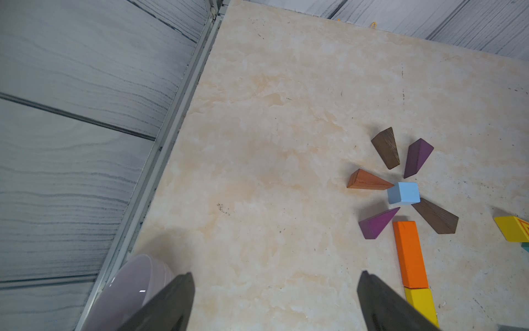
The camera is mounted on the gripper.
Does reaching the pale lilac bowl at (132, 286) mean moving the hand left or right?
Left

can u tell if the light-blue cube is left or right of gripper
Right

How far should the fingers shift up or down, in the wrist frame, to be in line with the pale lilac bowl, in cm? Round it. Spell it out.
Down fifteen centimetres

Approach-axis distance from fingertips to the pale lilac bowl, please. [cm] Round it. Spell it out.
Ten centimetres

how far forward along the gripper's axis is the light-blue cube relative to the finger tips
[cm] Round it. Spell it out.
Eighteen centimetres

